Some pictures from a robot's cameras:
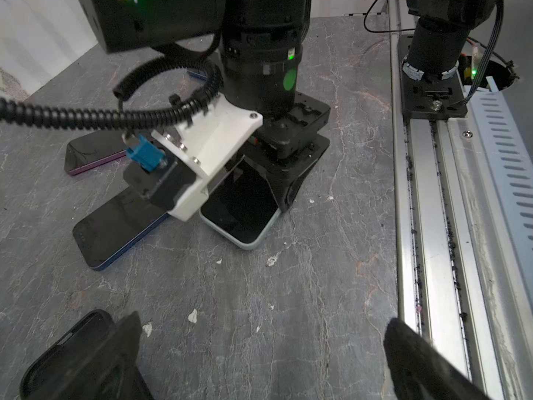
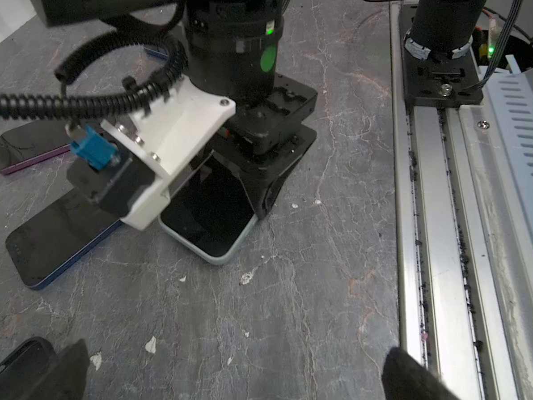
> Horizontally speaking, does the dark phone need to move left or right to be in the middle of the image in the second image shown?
right
